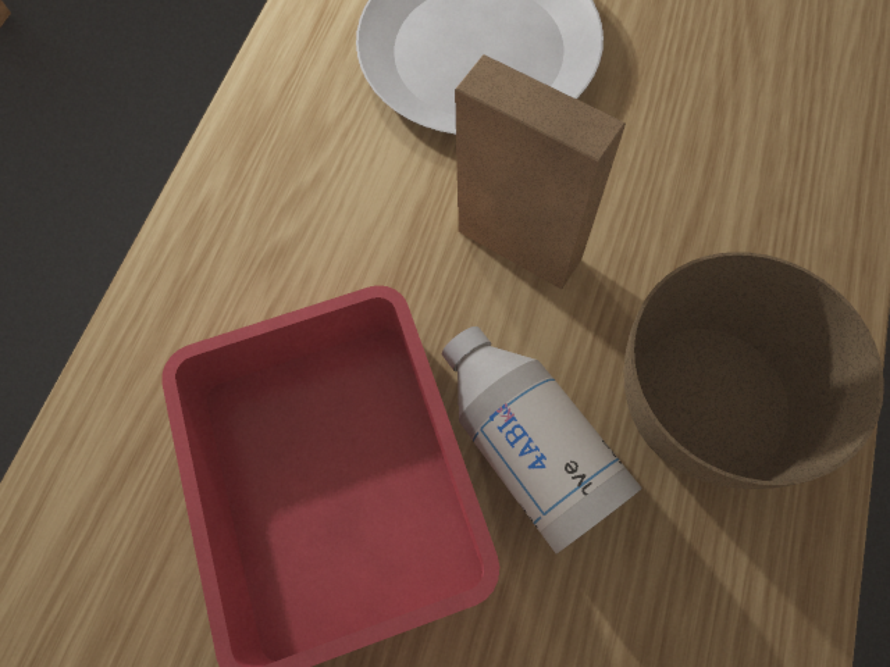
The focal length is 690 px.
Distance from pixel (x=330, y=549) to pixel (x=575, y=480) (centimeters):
15.7 centimeters
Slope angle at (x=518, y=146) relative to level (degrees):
90 deg
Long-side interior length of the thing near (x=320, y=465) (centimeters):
17.9 centimeters
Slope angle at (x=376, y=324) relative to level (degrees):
89 deg
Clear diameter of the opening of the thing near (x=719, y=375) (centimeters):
13.2 centimeters
